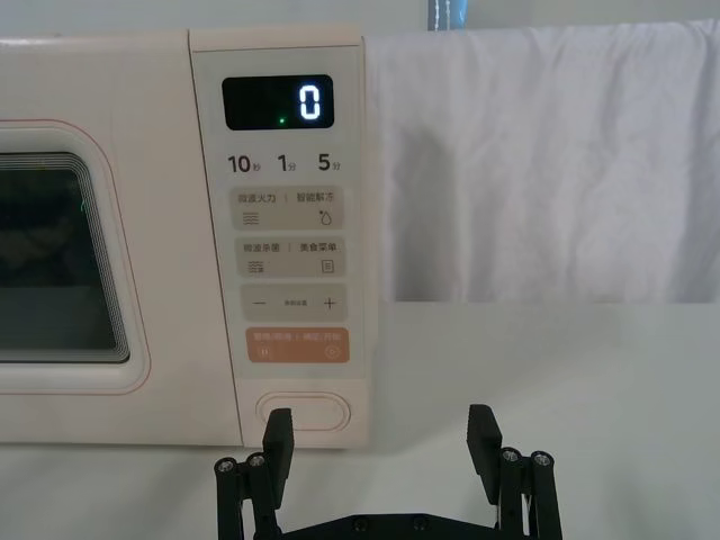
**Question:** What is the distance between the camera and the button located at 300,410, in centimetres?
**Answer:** around 27.1 centimetres

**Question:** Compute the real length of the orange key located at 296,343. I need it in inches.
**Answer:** around 2.3 inches

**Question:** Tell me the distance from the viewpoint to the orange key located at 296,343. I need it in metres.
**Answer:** around 0.254 metres

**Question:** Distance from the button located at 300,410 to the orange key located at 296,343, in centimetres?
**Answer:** around 4.6 centimetres

